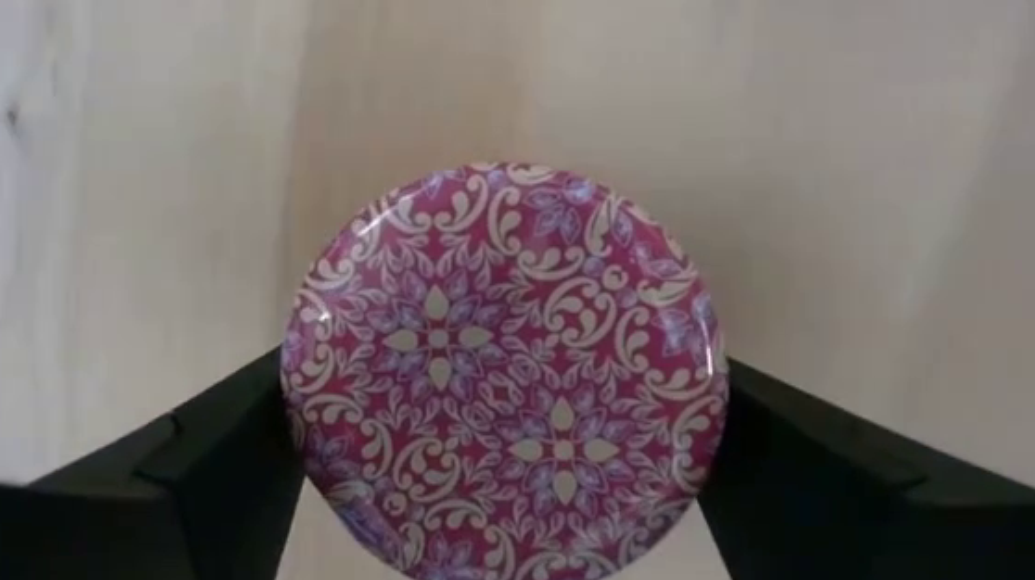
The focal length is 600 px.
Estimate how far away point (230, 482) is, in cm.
7.0
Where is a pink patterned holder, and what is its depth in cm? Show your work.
Position in the image: (507, 369)
Edges: (296, 433), (717, 327)
Apparent span = √((717 - 296)² + (433 - 327)²) = 434 px
Physical span ≈ 5.7 cm
Depth = focal length · physical span / apparent span = 600 · 5.7 / 434 = 7.9 cm
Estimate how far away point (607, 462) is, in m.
0.08
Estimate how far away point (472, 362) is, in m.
0.08
